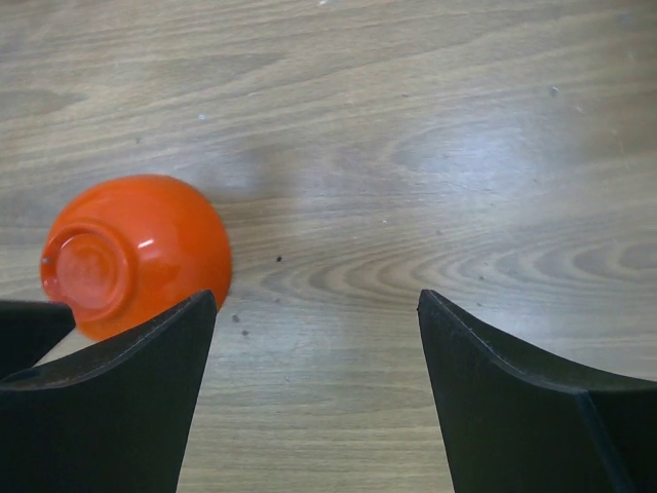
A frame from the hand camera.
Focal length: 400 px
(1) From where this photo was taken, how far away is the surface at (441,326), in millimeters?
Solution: That's 118 millimeters.
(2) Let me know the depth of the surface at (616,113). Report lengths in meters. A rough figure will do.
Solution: It's 0.21 meters away.
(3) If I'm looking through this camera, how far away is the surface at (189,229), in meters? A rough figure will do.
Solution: Depth: 0.23 meters.
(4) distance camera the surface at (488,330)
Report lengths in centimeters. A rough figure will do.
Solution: It's 10 centimeters away.
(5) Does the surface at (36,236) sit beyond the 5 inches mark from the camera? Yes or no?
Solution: yes
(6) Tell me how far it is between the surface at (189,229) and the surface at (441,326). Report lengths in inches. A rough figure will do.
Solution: Close to 6 inches.
